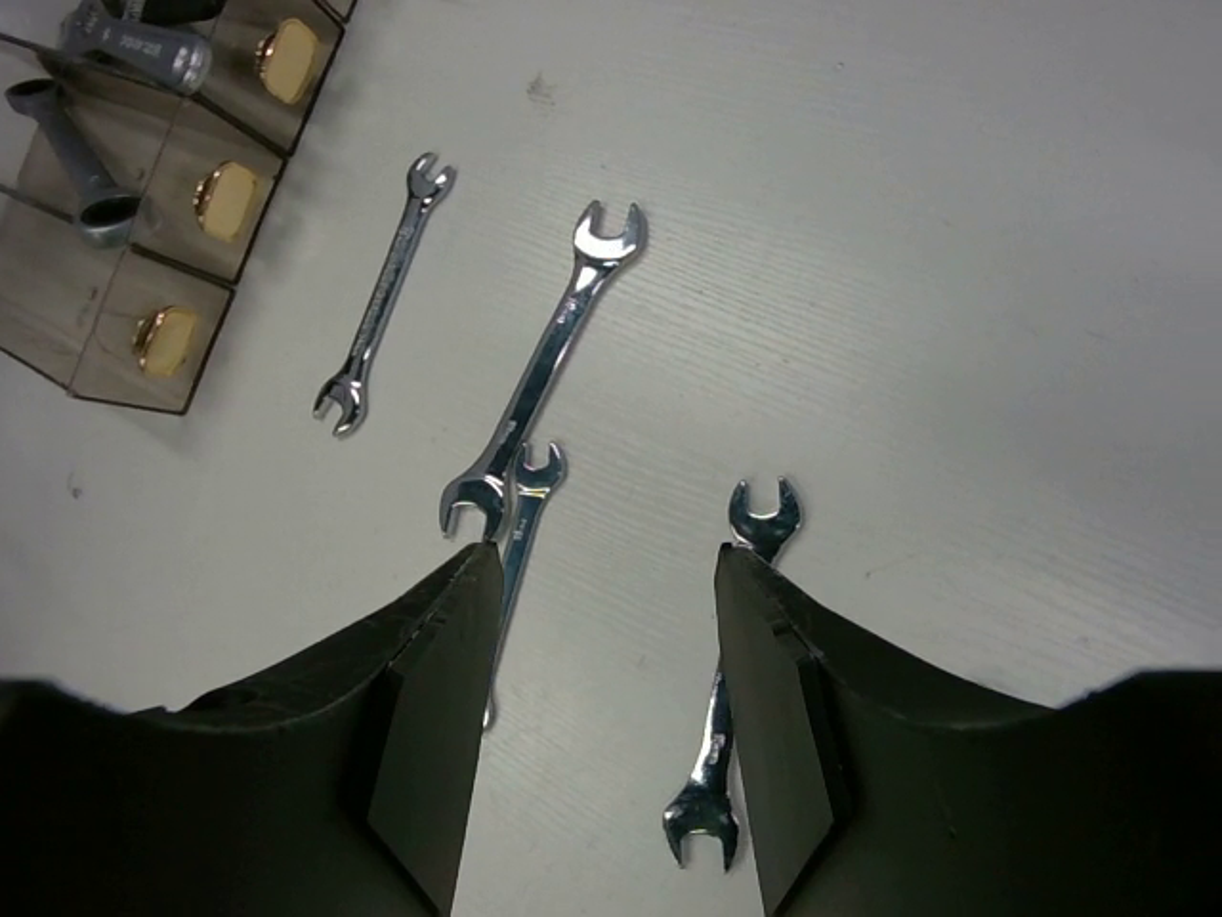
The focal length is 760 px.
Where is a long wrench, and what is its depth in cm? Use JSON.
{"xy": [548, 362], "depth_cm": 34.4}
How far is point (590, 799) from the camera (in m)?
0.314
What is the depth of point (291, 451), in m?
0.391
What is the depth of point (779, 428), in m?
0.306
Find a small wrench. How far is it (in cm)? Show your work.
Position in the image: (384, 291)
Endpoints: (340, 406), (433, 178)
Size in the image = sqrt((433 - 340)**2 + (406 - 178)**2) = 246 px
True size ~ 12.5 cm
Depth = focal length * true size / size in the image = 760 * 12.5 / 246 = 38.6 cm
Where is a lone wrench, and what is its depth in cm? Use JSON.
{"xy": [766, 535], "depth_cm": 30.1}
